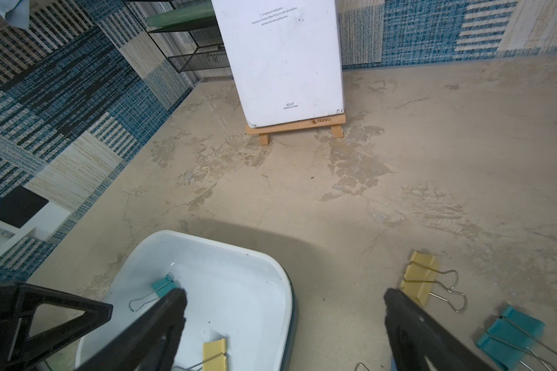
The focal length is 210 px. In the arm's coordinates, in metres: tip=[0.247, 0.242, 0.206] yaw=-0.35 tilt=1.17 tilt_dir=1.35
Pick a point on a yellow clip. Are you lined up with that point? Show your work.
Yellow clip: pixel (419, 280)
Where the gripper would land, going straight down: (335, 343)
Error right in the image: about 0.102 m
Error up in the image: about 0.051 m
Image right, in the arm's axes = (cos(yaw), sin(yaw)) = (cos(-0.35), sin(-0.35)) = (0.939, -0.343)
Image up, in the arm's axes = (-sin(yaw), cos(yaw)) = (0.343, 0.939)
Move = error right * image right + error up * image up = 0.102 * (0.939, -0.343) + 0.051 * (0.343, 0.939) = (0.113, 0.013) m
Target = tip + move = (0.247, 0.242) + (0.113, 0.013) = (0.360, 0.255) m
Distance to move = sqrt(0.113^2 + 0.013^2) = 0.114 m
Lined up (within 0.02 m)? 0.114 >= 0.02, so no
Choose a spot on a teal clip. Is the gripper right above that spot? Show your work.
Teal clip: pixel (508, 334)
Where the gripper would land, going straight down: (335, 343)
Error right in the image: about 0.162 m
Error up in the image: about 0.004 m
Image right, in the arm's axes = (cos(yaw), sin(yaw)) = (cos(-0.35), sin(-0.35)) = (0.939, -0.343)
Image up, in the arm's axes = (-sin(yaw), cos(yaw)) = (0.343, 0.939)
Move = error right * image right + error up * image up = 0.162 * (0.939, -0.343) + 0.004 * (0.343, 0.939) = (0.153, -0.052) m
Target = tip + move = (0.247, 0.242) + (0.153, -0.052) = (0.400, 0.190) m
Distance to move = sqrt(0.153^2 + (-0.052)^2) = 0.162 m
Lined up (within 0.02 m)? 0.162 >= 0.02, so no
